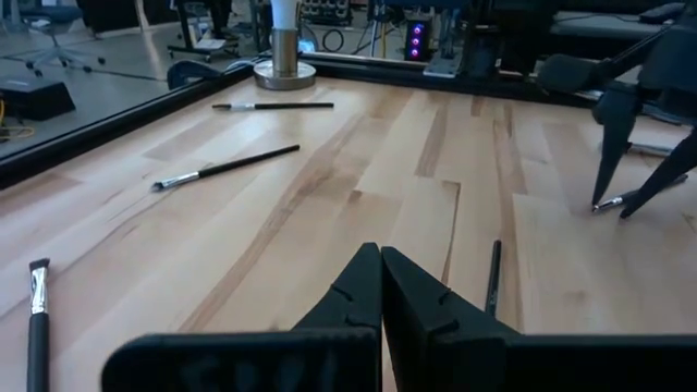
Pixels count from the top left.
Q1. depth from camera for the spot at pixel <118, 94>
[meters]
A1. From the lens, the spot at pixel <118, 94> is about 2.92 m away.

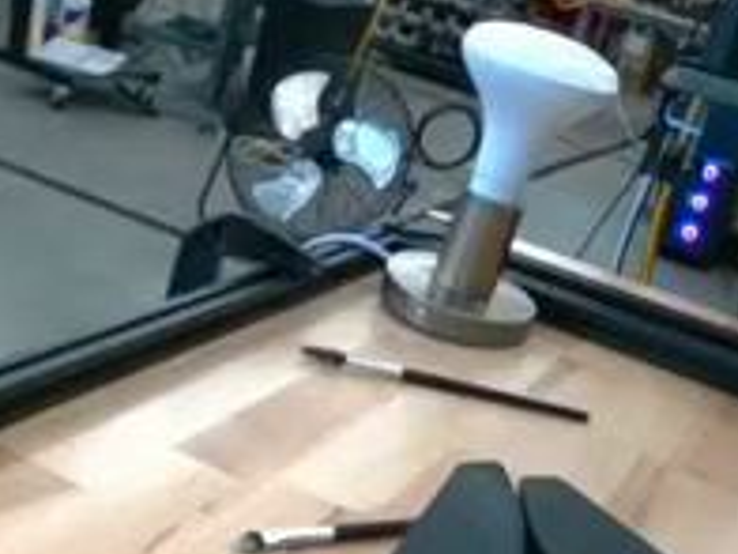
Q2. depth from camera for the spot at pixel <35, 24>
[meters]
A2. From the lens, the spot at pixel <35, 24> is about 3.58 m away.

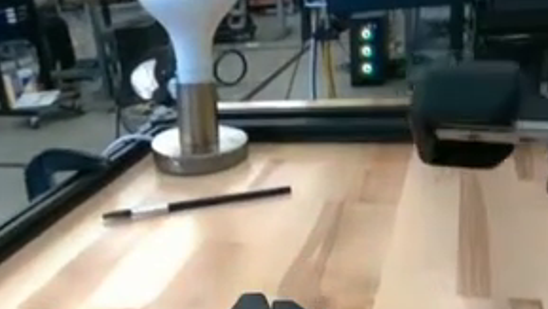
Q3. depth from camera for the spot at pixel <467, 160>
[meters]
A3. From the lens, the spot at pixel <467, 160> is about 0.29 m away.

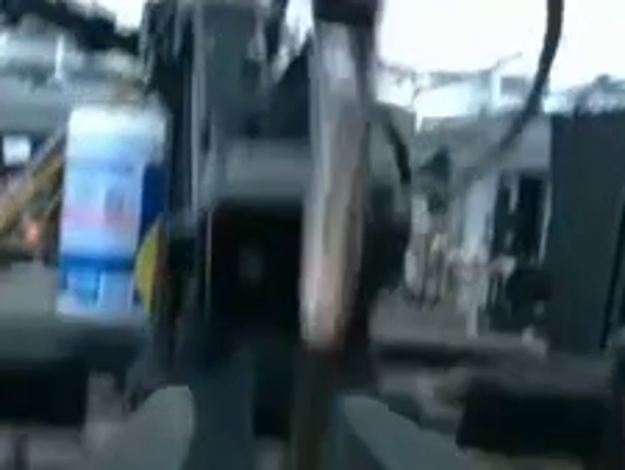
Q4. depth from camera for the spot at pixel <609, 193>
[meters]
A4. From the lens, the spot at pixel <609, 193> is about 3.58 m away.

